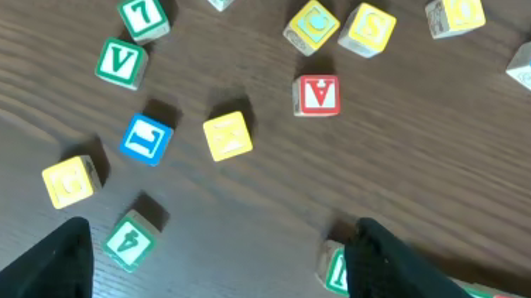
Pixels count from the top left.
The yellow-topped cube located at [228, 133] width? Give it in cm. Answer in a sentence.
The real width of the yellow-topped cube located at [228, 133] is roughly 3.1 cm.

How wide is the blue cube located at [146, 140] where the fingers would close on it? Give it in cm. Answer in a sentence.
The real width of the blue cube located at [146, 140] is roughly 3.2 cm.

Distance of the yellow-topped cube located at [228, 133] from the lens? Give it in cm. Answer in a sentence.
The z-distance from the camera to the yellow-topped cube located at [228, 133] is 34.0 cm.

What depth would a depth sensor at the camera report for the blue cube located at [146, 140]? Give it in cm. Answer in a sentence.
The photo places the blue cube located at [146, 140] at a depth of 33.9 cm.

